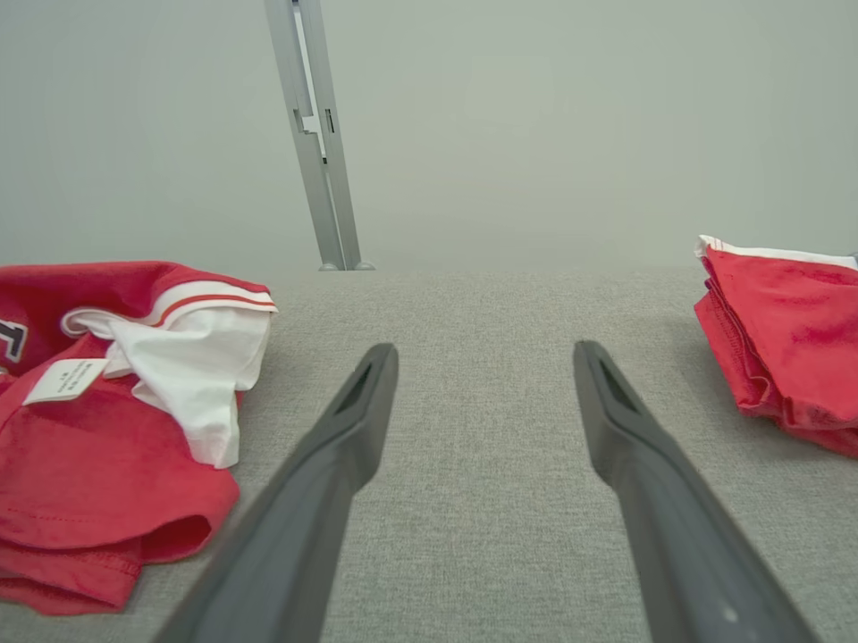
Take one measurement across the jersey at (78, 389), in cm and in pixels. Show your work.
Actual span ≈ 16.5 cm
Endpoints: (33, 609), (105, 262)
Apparent span = √((105 − 33)² + (609 − 262)²) = 354 px
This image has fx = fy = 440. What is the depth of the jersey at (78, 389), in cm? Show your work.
Distance from the camera = focal length × actual span ÷ apparent span = 440 × 16.5 ÷ 354 = 20.5 cm
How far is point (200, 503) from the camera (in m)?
0.197
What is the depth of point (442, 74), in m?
0.674
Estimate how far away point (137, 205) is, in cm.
77.6
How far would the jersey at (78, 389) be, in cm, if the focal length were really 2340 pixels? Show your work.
Distance from the camera = focal length × actual span ÷ apparent span = 2340 × 16.5 ÷ 354 = 109.1 cm
